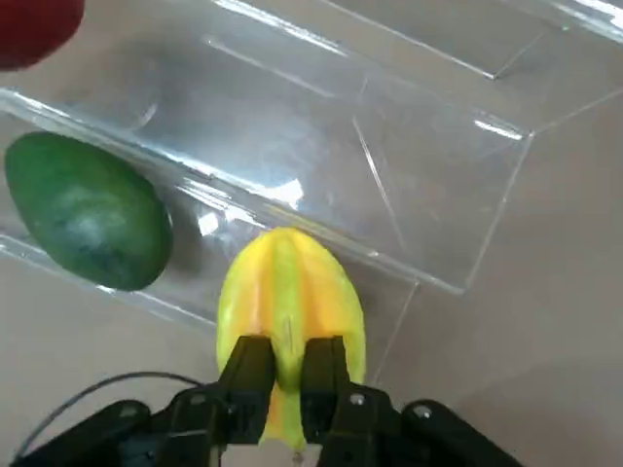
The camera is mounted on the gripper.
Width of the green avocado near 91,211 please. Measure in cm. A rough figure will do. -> roughly 6 centimeters
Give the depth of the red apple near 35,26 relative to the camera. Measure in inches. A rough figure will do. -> That's 5 inches.
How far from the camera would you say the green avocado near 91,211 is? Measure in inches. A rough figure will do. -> The green avocado near 91,211 sits about 7 inches away.
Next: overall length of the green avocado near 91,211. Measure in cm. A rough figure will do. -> It's 8 centimeters long.
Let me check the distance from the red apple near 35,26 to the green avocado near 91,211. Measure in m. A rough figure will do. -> It's about 0.07 meters.
